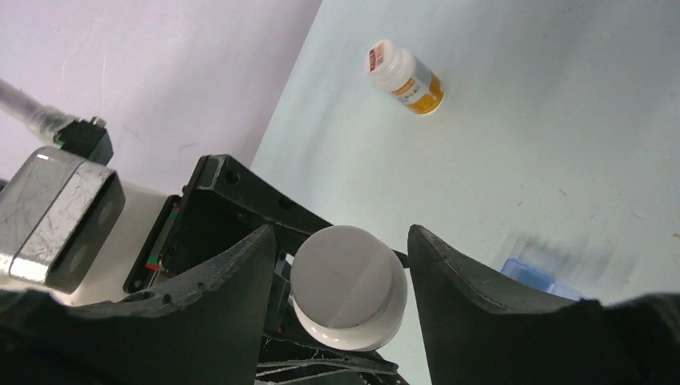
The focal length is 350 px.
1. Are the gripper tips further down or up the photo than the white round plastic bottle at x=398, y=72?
down
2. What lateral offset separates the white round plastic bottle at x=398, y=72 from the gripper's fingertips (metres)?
0.059 m to the right
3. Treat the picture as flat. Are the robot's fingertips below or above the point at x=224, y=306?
above
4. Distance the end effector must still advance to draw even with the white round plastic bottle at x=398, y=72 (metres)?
0.251 m
